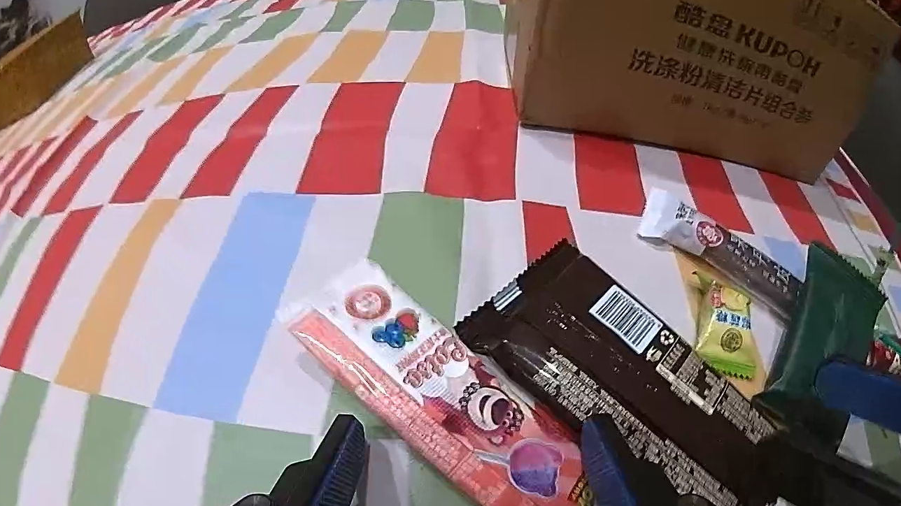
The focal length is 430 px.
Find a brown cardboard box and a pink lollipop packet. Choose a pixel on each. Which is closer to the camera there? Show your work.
Brown cardboard box: at (660, 22), depth ~ 16.1 cm
Pink lollipop packet: at (447, 400), depth ~ 12.4 cm
Comparison: 12.4 < 16.1
Closer: pink lollipop packet
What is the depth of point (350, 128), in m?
0.22
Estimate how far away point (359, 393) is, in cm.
12.3
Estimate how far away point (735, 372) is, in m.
0.15
